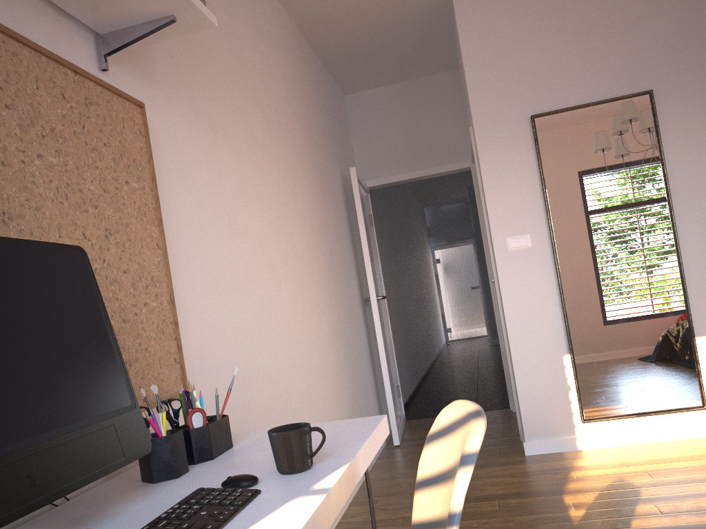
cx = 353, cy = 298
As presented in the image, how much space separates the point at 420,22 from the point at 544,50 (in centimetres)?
96

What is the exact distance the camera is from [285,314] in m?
2.80

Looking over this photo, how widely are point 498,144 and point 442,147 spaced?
61.1 inches

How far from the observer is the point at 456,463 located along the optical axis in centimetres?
84

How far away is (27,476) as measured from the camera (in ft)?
2.79

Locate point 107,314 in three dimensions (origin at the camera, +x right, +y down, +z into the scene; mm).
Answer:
(-469, 31, 1166)

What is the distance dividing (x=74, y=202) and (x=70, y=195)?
18mm

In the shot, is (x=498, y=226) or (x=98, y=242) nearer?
(x=98, y=242)

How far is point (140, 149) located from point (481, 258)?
9.90 m

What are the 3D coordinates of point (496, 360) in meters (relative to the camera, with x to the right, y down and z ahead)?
(2.04, 0.89, 8.66)

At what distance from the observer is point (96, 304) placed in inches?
45.0

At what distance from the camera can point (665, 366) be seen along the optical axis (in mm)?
3519

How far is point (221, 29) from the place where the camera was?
2.58 metres

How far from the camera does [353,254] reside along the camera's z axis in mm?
4609

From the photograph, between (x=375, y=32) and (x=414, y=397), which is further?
(x=414, y=397)

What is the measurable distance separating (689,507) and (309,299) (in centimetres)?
197

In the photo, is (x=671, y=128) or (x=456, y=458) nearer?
(x=456, y=458)

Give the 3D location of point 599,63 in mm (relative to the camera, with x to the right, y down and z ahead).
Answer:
(1447, -1377, 3583)

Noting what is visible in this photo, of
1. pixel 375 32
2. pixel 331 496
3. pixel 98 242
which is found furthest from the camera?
pixel 375 32

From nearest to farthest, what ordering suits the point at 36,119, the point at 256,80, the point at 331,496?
the point at 331,496 → the point at 36,119 → the point at 256,80

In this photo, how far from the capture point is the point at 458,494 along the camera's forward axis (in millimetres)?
705

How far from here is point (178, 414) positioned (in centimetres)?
135

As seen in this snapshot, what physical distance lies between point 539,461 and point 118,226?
284 centimetres
